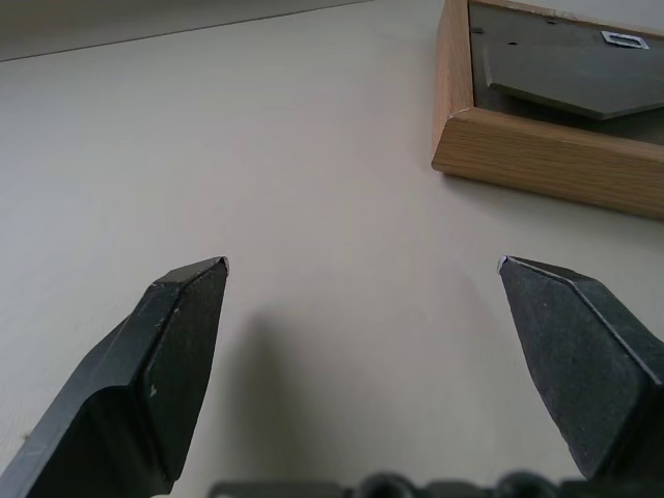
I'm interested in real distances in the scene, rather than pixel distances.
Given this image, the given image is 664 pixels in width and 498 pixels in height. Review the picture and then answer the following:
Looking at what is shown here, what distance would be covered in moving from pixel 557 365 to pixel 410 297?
4.8 cm

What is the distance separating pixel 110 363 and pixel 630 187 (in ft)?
0.544

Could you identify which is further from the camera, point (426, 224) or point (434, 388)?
point (426, 224)

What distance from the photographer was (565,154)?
0.450ft

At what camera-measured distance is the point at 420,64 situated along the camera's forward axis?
209 mm

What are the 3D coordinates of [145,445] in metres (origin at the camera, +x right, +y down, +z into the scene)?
(-0.029, 0.031, 0.064)

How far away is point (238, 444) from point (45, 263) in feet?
0.251

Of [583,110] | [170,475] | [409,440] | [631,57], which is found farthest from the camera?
[631,57]

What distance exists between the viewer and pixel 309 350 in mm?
109

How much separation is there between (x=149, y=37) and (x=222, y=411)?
0.186 m

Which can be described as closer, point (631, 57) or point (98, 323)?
point (98, 323)

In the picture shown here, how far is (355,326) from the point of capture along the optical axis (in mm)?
114

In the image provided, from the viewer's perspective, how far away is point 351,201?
0.471 feet

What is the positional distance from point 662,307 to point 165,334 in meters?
0.144

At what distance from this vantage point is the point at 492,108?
13.9 centimetres

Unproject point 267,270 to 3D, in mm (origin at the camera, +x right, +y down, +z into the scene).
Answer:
(-19, 6, 122)

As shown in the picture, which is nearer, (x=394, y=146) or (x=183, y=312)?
(x=183, y=312)

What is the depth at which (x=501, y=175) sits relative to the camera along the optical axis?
14.9 cm

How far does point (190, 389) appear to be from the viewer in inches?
2.93

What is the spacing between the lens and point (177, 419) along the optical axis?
0.070 meters

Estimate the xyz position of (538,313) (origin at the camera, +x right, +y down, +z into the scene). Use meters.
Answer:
(0.044, 0.013, 0.086)

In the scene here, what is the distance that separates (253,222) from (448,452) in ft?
0.282

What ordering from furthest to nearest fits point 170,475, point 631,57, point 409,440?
point 631,57 > point 409,440 > point 170,475
